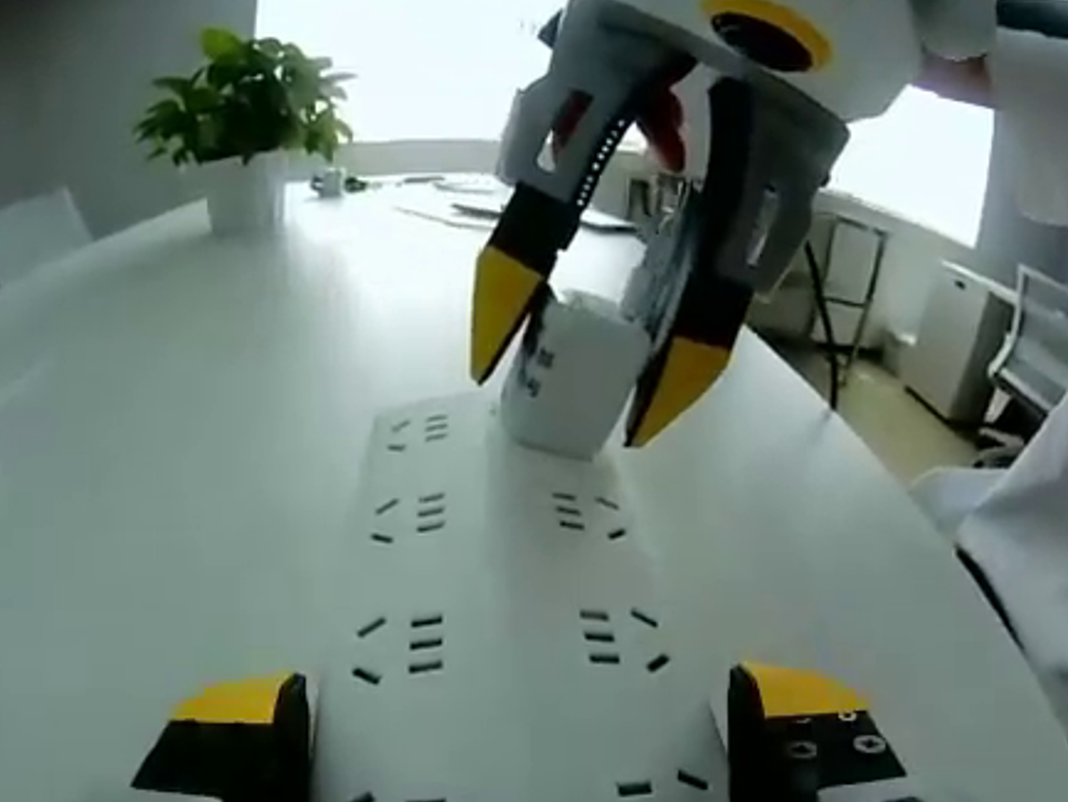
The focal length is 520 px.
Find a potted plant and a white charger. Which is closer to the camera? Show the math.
Potted plant: pixel (240, 107), depth ≈ 60.1 cm
White charger: pixel (561, 368), depth ≈ 16.5 cm
Compare the depths: 16.5 < 60.1
Answer: white charger
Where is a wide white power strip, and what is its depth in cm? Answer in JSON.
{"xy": [494, 635], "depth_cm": 11.2}
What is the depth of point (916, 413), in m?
2.109
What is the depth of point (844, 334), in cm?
258.1
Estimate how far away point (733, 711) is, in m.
0.096
